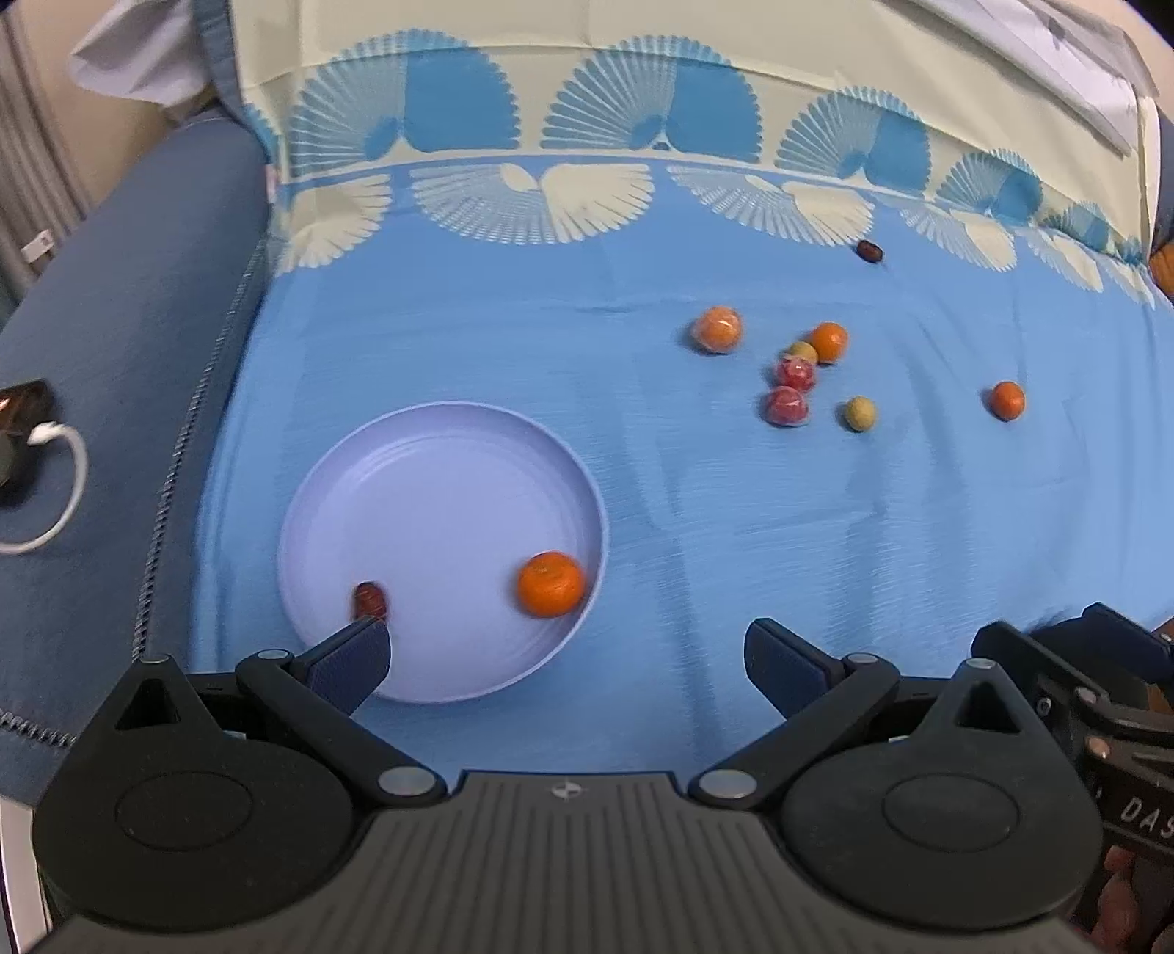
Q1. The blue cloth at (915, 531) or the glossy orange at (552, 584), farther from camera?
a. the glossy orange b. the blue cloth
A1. b.

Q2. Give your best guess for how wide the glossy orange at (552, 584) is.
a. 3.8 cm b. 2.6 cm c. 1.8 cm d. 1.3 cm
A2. a.

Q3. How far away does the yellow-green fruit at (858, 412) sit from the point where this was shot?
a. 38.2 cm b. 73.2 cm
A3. a.

